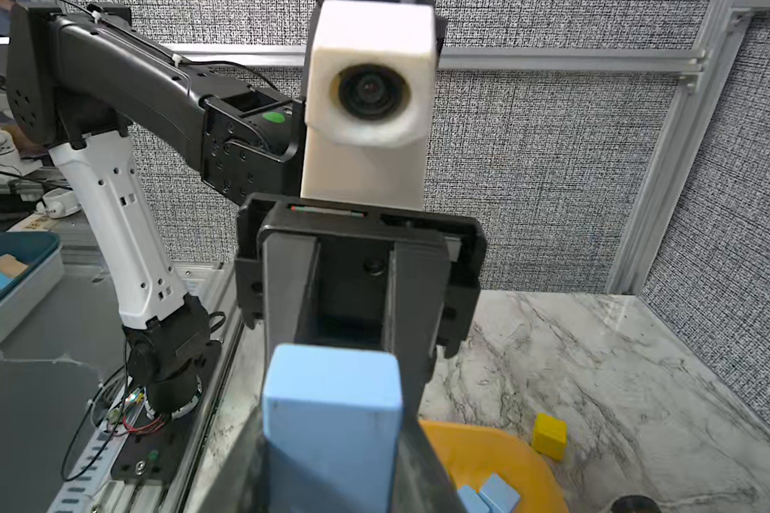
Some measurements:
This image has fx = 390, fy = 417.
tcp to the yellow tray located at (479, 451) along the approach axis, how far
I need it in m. Around 0.21 meters forward.
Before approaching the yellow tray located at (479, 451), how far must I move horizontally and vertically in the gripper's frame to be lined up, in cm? It's 16 centimeters right and 33 centimeters down.
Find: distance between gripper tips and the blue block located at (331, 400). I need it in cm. Estimated at 2 centimeters.
